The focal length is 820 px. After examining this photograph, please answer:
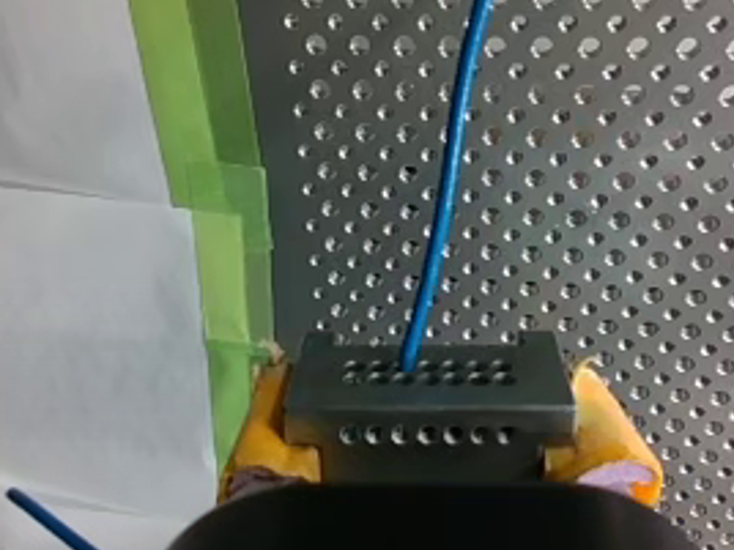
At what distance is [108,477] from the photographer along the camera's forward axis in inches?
21.81

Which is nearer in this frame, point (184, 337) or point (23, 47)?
point (23, 47)

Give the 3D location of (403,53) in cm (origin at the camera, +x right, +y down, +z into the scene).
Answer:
(1.6, -9.8, 36.6)

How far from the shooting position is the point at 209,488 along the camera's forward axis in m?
0.533

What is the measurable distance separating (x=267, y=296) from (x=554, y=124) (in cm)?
17.8

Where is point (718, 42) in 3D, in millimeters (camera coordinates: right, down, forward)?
(146, -96, 336)

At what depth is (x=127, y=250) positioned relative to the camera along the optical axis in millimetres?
451

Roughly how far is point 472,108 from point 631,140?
0.073 meters

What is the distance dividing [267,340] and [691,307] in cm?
22.5

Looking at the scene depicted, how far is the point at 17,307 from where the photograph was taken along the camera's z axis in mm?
495

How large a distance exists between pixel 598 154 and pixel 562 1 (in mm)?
70

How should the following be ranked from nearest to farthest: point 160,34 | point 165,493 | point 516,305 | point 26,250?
point 160,34 → point 516,305 → point 26,250 → point 165,493

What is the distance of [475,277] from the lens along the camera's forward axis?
0.415 meters

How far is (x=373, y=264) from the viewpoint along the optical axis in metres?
0.423

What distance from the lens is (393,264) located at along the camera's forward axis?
0.421 metres

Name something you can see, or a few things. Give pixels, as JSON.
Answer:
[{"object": "grey connector block", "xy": [431, 384]}, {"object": "blue cable", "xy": [453, 168]}]

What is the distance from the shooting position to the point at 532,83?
36.0 cm

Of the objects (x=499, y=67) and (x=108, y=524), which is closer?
(x=499, y=67)
